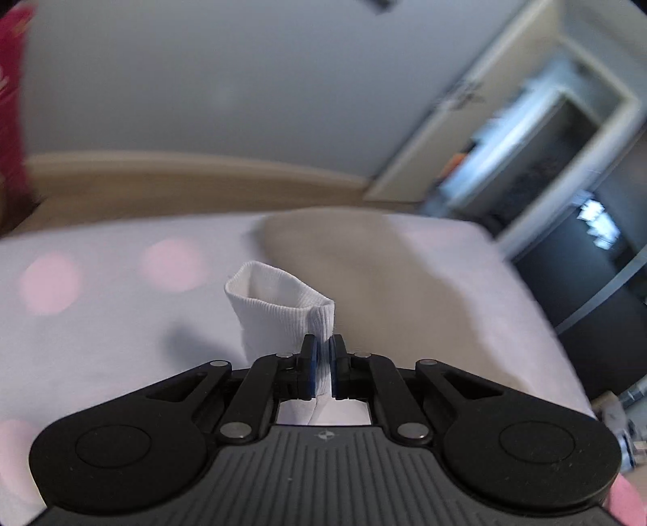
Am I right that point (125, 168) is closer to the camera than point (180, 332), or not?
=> no
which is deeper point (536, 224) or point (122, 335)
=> That's point (536, 224).
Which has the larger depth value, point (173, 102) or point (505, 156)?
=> I think point (505, 156).
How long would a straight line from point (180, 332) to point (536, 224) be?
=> It's about 2492 millimetres.
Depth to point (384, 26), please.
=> Close to 990 millimetres.
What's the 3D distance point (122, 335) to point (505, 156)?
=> Roughly 3883 millimetres.
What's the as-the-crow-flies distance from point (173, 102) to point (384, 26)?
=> About 952 millimetres.
